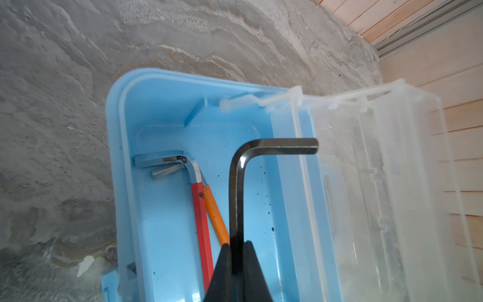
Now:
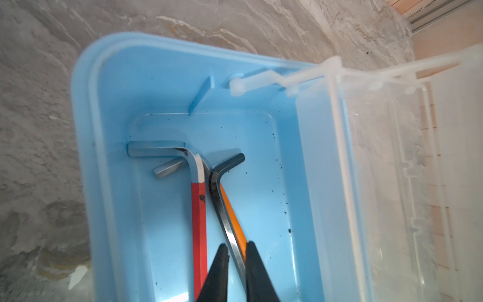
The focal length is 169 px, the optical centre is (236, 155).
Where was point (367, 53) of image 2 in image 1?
[339, 75]
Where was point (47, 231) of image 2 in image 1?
[61, 224]
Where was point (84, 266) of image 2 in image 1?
[92, 256]
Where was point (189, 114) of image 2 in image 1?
[185, 126]
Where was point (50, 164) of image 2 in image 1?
[66, 167]
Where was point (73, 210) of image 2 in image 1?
[84, 207]
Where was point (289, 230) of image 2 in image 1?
[272, 229]
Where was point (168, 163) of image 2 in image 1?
[166, 167]
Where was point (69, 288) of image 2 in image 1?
[78, 276]
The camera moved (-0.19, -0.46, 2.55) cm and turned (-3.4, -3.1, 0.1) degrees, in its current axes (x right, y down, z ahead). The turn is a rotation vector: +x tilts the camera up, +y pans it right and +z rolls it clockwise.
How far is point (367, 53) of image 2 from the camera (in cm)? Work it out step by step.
Match in image 1: (339, 75)
Lens distortion: small, but non-square pixels can throw off triangulation
Depth ≈ 30.1 cm
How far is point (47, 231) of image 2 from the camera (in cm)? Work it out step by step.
Match in image 1: (61, 224)
Lens distortion: small, but non-square pixels can throw off triangulation
Depth ≈ 10.1 cm
